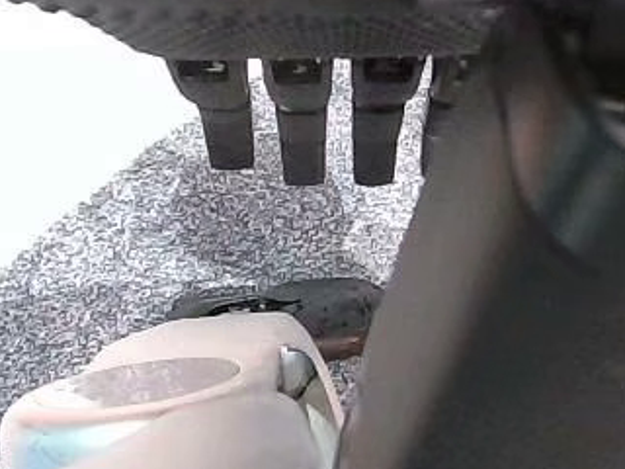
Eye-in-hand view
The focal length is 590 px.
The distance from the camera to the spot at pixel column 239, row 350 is 0.224 meters.
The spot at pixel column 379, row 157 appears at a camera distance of 0.179 meters.
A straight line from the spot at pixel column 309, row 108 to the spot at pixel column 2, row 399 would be 0.400 meters long.
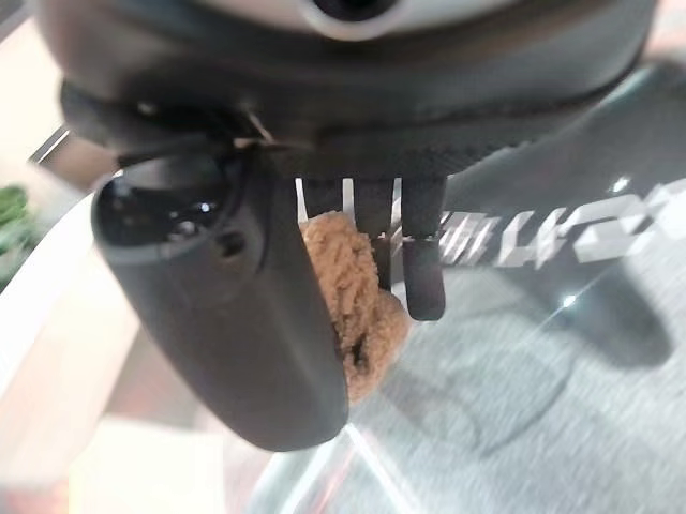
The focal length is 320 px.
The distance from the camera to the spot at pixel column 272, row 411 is 0.077 meters.
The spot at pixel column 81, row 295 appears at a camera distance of 0.270 meters.
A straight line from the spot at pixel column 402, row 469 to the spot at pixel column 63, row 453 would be 0.242 meters long.
